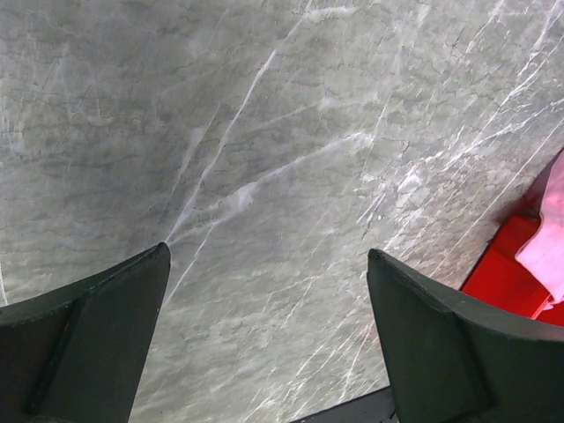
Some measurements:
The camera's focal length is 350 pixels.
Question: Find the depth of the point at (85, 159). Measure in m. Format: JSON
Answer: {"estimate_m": 0.143}

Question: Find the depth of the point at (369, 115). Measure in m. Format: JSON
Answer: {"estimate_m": 0.208}

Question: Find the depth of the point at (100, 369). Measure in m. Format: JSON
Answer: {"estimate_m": 0.094}

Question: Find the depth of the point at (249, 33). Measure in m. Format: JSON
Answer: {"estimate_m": 0.150}

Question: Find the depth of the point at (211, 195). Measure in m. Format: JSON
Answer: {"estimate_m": 0.181}

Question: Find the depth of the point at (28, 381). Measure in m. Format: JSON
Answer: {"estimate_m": 0.068}

